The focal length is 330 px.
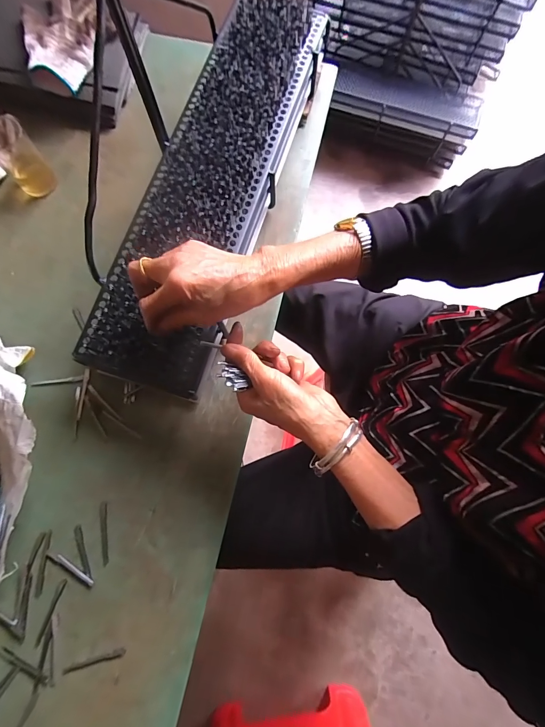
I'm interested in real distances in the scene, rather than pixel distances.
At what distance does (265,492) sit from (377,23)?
1.46 m

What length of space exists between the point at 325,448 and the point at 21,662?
417mm

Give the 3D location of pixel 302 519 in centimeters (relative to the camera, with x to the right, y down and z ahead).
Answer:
(4.3, 22.3, 46.7)

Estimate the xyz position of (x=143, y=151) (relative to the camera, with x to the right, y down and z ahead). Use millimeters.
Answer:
(-204, -331, 531)

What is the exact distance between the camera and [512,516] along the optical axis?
219mm

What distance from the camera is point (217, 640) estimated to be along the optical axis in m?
0.82

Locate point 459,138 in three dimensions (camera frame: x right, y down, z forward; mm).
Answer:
(621, -742, 1126)

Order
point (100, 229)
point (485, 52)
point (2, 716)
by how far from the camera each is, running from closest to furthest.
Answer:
point (2, 716), point (100, 229), point (485, 52)

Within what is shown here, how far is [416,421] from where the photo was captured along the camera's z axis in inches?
13.86

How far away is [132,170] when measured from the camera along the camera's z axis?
0.53 metres

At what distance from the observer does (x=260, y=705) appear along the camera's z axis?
32.13 inches

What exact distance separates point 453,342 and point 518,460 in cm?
17.3

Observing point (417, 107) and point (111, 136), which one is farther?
point (417, 107)

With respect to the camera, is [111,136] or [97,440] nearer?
[97,440]

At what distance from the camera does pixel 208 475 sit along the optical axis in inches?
16.01

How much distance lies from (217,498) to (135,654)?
186 mm

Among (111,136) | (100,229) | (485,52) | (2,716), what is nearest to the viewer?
(2,716)

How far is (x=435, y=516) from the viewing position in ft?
0.93

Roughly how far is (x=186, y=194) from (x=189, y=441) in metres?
0.31

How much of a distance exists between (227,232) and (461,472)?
35.2 cm

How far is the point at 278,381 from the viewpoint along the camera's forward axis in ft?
1.03

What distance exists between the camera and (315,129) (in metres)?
0.56

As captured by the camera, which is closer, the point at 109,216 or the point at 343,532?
the point at 343,532
